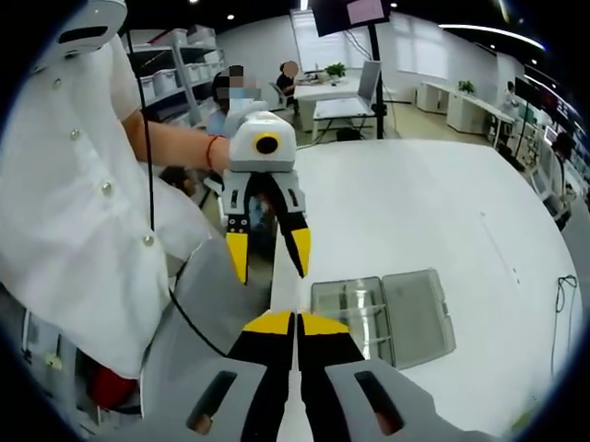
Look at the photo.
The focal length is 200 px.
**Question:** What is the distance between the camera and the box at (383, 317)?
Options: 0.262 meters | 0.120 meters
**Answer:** 0.262 meters

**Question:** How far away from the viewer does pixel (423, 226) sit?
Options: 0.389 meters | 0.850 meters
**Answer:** 0.389 meters

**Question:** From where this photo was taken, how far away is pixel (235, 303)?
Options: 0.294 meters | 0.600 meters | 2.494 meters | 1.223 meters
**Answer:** 0.294 meters

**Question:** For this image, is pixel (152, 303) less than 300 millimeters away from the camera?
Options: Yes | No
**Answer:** Yes

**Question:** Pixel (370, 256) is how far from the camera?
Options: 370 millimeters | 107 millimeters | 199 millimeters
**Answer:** 370 millimeters

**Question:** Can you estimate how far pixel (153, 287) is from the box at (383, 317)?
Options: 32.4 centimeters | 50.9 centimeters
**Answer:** 32.4 centimeters

